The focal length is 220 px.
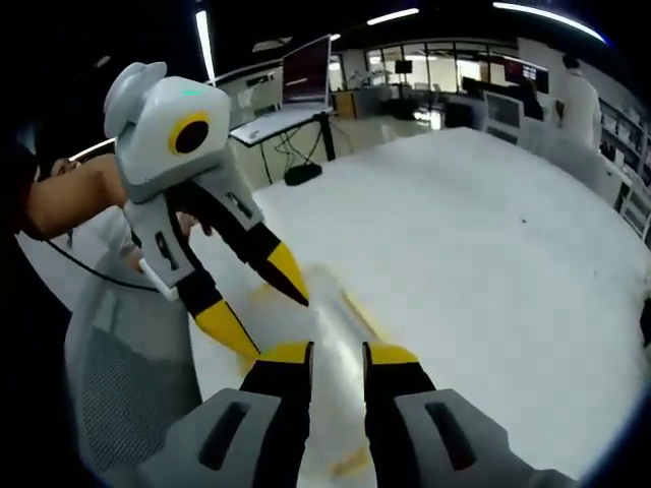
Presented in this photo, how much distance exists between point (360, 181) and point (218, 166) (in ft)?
1.22

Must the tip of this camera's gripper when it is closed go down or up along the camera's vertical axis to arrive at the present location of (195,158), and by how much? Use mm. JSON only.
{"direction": "up", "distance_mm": 110}

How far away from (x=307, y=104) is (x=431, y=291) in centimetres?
62.5

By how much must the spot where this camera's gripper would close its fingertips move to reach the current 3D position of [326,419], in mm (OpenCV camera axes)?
(-19, 109, 29)

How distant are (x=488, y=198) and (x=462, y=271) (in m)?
0.22

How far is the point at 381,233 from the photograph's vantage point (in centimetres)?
33.0

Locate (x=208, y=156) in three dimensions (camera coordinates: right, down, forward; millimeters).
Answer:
(-82, -60, 114)

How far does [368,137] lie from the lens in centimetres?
299.9

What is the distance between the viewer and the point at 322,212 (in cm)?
39.7

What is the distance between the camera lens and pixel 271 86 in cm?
421.5

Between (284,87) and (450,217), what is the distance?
0.75m

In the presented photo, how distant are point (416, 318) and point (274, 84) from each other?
604.2 centimetres

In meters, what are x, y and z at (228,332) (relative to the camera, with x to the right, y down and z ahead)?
(-0.060, 0.049, 0.105)

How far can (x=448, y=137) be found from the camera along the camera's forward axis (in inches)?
25.78

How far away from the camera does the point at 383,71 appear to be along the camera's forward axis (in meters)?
3.68

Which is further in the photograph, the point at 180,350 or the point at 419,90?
the point at 419,90

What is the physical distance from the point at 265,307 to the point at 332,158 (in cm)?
68.9

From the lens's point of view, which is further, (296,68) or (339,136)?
(339,136)

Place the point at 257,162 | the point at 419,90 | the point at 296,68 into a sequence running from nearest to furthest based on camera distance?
the point at 296,68 < the point at 257,162 < the point at 419,90

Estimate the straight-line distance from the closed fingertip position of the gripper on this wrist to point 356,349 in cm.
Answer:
9.6

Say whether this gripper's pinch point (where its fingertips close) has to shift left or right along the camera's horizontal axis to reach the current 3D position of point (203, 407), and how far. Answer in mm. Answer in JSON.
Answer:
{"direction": "left", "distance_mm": 52}

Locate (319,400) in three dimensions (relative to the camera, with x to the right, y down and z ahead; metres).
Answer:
(-0.014, 0.150, 0.173)

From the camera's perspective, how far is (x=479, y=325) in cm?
19.2

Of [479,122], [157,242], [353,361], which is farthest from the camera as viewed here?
[479,122]

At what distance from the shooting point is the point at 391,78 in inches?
144.98

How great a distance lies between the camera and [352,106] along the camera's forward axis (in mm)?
3938

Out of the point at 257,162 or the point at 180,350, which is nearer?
the point at 180,350
